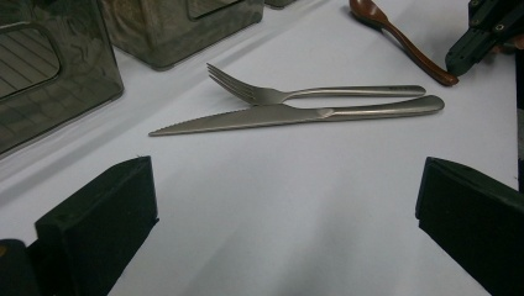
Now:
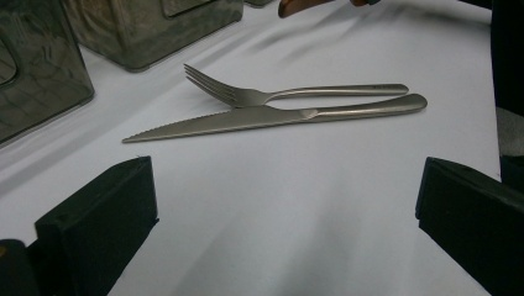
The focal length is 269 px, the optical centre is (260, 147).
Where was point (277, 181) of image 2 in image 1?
[292, 177]
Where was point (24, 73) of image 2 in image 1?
[65, 70]
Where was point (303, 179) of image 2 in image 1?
[317, 175]
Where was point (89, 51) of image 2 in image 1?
[119, 50]
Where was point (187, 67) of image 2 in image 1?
[209, 66]
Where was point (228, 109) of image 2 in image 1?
[247, 106]
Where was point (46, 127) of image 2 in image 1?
[81, 120]
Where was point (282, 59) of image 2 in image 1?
[300, 60]
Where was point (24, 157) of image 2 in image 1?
[62, 146]
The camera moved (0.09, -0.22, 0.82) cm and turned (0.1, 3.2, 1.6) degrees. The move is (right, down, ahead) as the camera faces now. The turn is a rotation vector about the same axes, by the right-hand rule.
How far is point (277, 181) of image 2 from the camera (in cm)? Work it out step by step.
Same point in image 1: (292, 177)
Lens distortion: small
Without the rotation = (292, 177) rotated by (-0.1, -3.2, -1.6) degrees = (278, 177)
Disparity in y = 177 - 181 = -4 px, too small to triangulate
Depth ≈ 15.7 cm
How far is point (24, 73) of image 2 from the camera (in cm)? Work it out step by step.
Same point in image 1: (65, 70)
Lens distortion: small
Without the rotation = (65, 70) rotated by (-0.1, -3.2, -1.6) degrees = (39, 73)
Disparity in x = 39 - 24 = 15 px
Pixels from centre = 39 - 260 = -221 px
Depth = (focal length · move right - pixels from centre · move ahead) / disparity = (269 · 0.09 - (-221) · 0.82) / 15 = (24.21 - (-181.22)) / 15 = 205.43 / 15 = 13.7 cm
